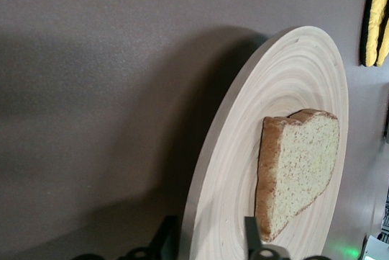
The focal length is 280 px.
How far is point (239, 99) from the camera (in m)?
0.158
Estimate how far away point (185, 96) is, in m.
0.183
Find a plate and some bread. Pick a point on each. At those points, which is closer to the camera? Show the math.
Plate: at (283, 76), depth ≈ 22.6 cm
Bread: at (298, 166), depth ≈ 26.5 cm
Comparison: 22.6 < 26.5
Closer: plate
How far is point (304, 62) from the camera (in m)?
0.242
